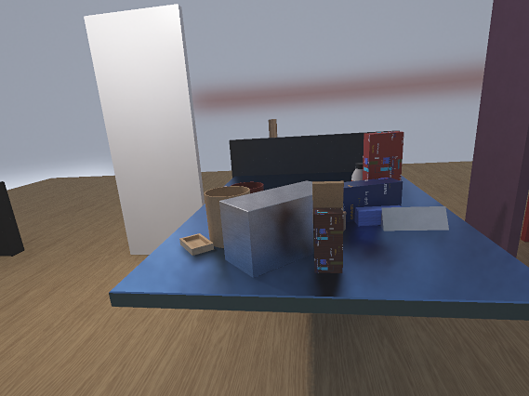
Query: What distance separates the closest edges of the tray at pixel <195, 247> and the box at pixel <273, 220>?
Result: 62 millimetres.
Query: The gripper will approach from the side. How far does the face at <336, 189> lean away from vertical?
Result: 13°.
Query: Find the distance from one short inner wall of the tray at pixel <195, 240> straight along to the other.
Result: 64 millimetres.
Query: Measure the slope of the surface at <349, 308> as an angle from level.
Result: 90°.
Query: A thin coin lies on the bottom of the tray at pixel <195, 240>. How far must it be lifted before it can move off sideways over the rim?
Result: 9 millimetres.
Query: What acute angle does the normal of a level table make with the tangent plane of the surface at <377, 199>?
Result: 0°.
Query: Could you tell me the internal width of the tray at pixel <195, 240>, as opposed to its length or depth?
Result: 37 millimetres.
